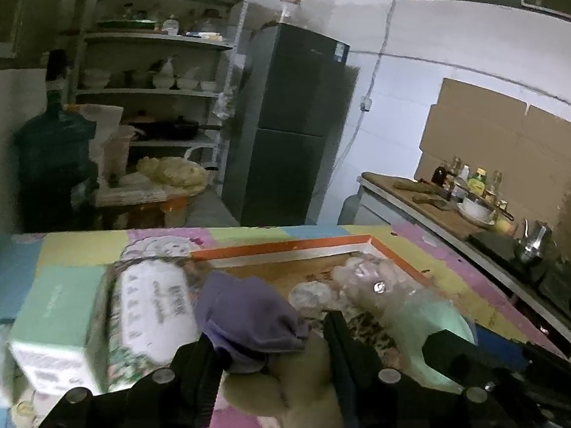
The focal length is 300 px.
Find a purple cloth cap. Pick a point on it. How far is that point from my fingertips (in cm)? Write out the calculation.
Where the fingertips would meet: at (277, 318), depth ~ 13.1 cm
Purple cloth cap: at (249, 316), depth ~ 9.7 cm
Forward = object depth - fingertip depth = 9.7 - 13.1 = -3.4 cm
Right of the fingertips ~ -0.9 cm
Down from the fingertips ~ -1.0 cm
Straight-line distance = sqrt(forward**2 + right**2 + down**2) = sqrt((-3.4)**2 + (-0.9)**2 + (-1.0)**2) = 3.7 cm
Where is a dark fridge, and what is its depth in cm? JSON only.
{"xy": [291, 129], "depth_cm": 192.6}
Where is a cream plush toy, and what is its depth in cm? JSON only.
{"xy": [320, 418], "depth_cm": 8.6}
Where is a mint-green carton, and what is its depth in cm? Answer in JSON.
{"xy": [53, 320], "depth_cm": 15.7}
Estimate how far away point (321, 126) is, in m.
2.03
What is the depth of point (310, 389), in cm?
9.1
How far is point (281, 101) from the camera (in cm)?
177.3
